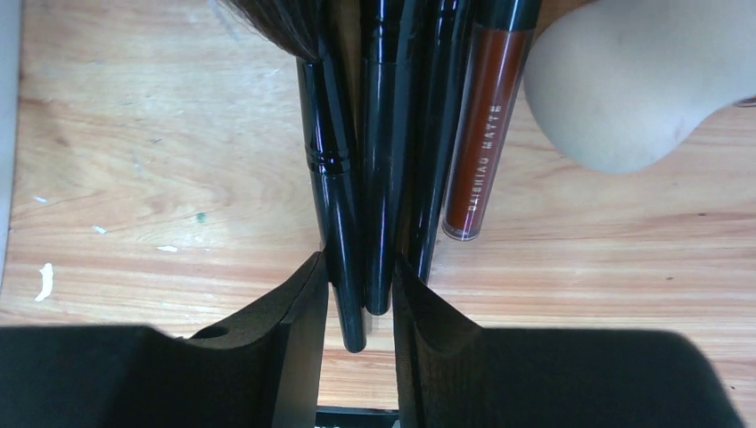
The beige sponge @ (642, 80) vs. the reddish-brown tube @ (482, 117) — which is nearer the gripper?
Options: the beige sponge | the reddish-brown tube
the reddish-brown tube
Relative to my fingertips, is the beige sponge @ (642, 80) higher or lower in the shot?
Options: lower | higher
higher
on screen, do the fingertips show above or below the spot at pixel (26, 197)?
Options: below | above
below
